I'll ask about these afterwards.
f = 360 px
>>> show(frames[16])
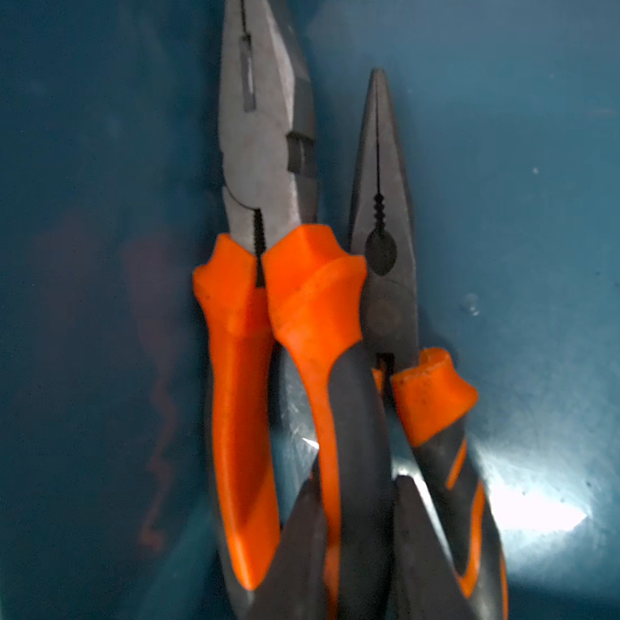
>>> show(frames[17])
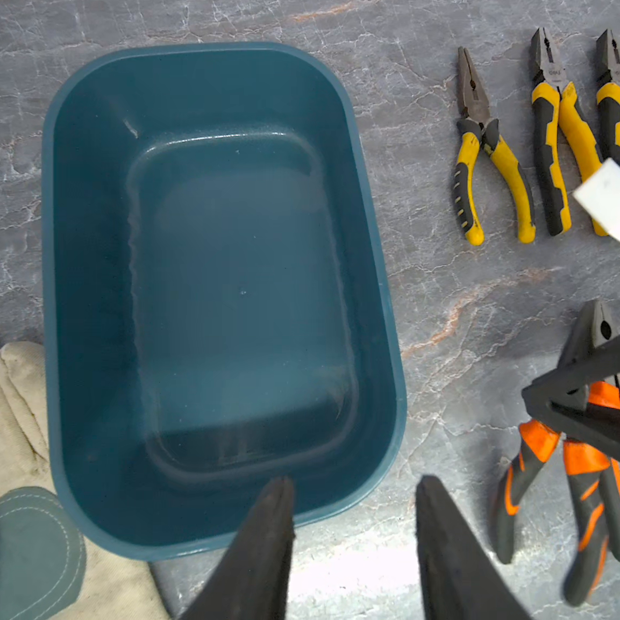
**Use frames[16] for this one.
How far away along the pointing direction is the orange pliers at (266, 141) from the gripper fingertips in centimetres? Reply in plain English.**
2.4 cm from the fingertips.

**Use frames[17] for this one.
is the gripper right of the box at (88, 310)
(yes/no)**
yes

